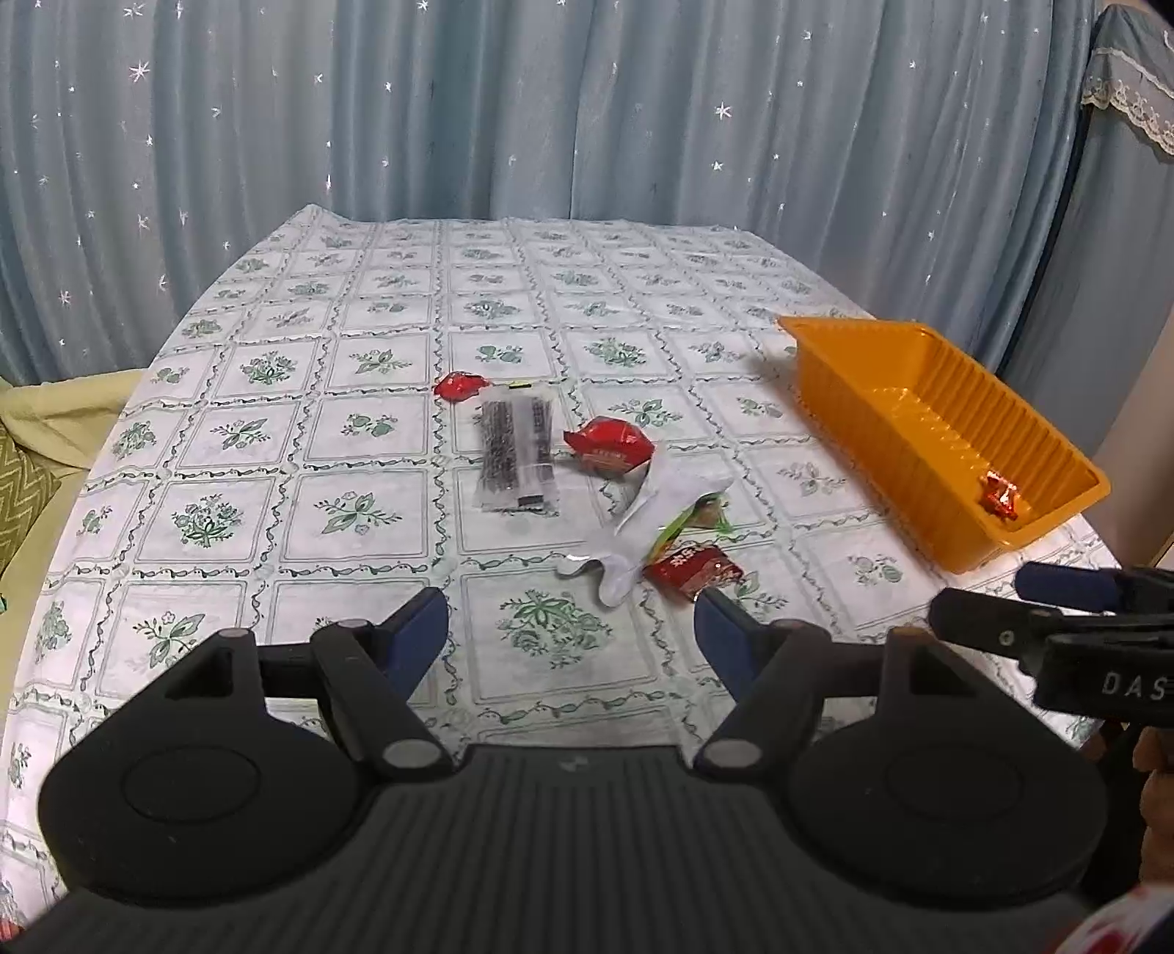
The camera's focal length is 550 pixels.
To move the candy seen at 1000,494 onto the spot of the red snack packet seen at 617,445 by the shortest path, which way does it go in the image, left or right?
left

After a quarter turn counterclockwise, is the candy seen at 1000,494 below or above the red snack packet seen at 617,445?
above

